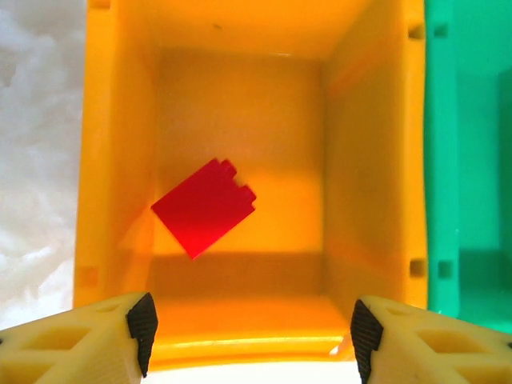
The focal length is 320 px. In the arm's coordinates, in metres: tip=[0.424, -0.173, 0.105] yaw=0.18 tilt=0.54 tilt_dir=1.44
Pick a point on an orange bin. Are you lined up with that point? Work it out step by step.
Orange bin: at (301, 91)
Where the gripper would land: (225, 264)
Offset right in the picture ≈ 0.044 m
Offset up in the picture ≈ 0.102 m
Picture right, in the arm's axes = (cos(yaw), sin(yaw)) = (cos(0.18), sin(0.18)) = (0.984, 0.179)
Picture up, in the arm's axes = (-sin(yaw), cos(yaw)) = (-0.179, 0.984)
Move = offset right × picture right + offset up × picture up = 0.044 × (0.984, 0.179) + 0.102 × (-0.179, 0.984) = (0.025, 0.108) m
Target = tip + move = (0.424, -0.173) + (0.025, 0.108) = (0.449, -0.065) m
Length of the move = √(0.025² + 0.108²) = 0.111 m
Lined up (within 0.02 m)? 0.111 ≥ 0.02, so no
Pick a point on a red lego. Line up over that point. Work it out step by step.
Red lego: at (200, 211)
Where the gripper would land: (225, 264)
Offset right in the picture ≈ -0.015 m
Offset up in the picture ≈ 0.029 m
Picture right, in the arm's axes = (cos(yaw), sin(yaw)) = (cos(0.18), sin(0.18)) = (0.984, 0.179)
Picture up, in the arm's axes = (-sin(yaw), cos(yaw)) = (-0.179, 0.984)
Move = offset right × picture right + offset up × picture up = -0.015 × (0.984, 0.179) + 0.029 × (-0.179, 0.984) = (-0.020, 0.026) m
Target = tip + move = (0.424, -0.173) + (-0.020, 0.026) = (0.404, -0.147) m
Length of the move = √((-0.020)² + 0.026²) = 0.033 m
Lined up to begin with (within 0.02 m)? 0.033 ≥ 0.02, so no
